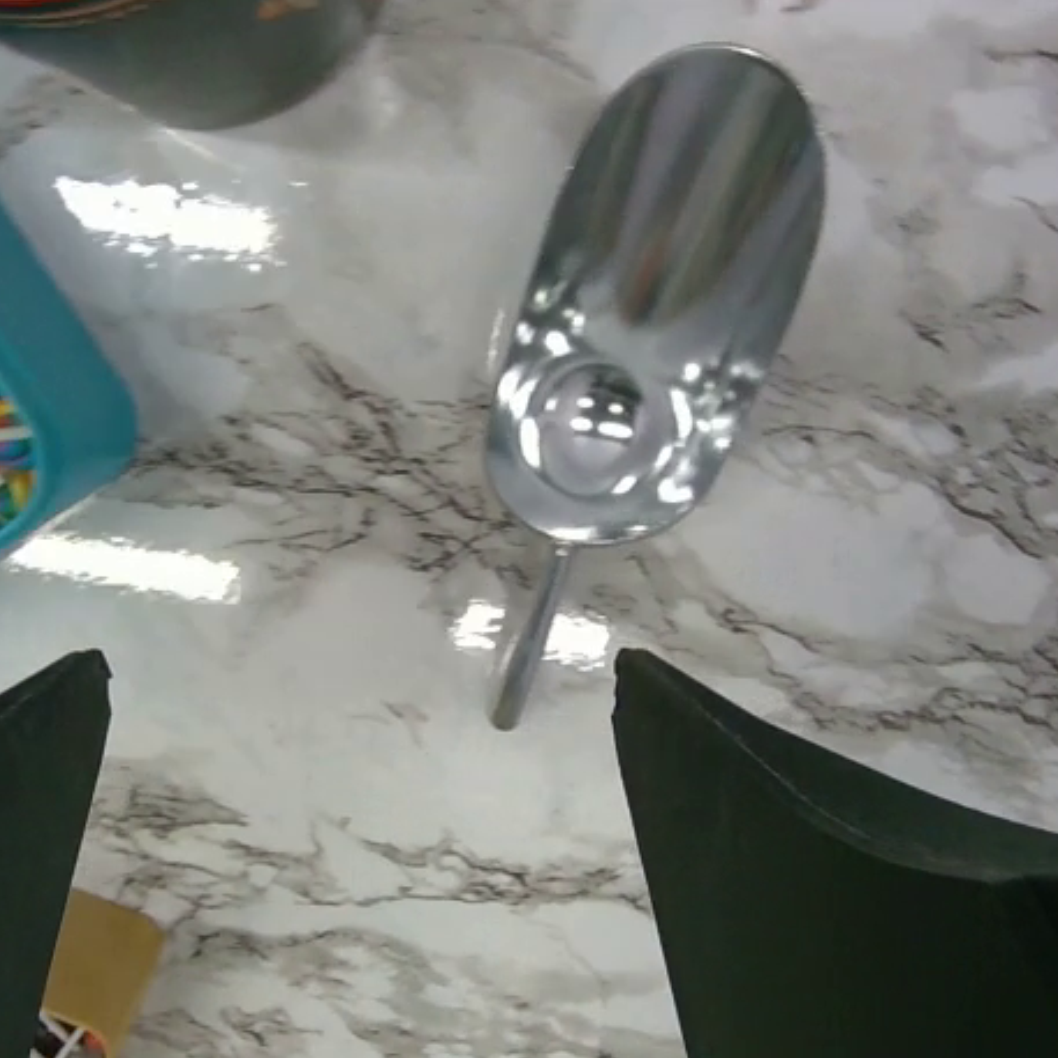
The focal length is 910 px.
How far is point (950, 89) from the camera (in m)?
0.227
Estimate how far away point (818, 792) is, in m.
0.086
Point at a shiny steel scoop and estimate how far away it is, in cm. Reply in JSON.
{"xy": [684, 225], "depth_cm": 21.3}
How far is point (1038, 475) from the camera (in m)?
0.252
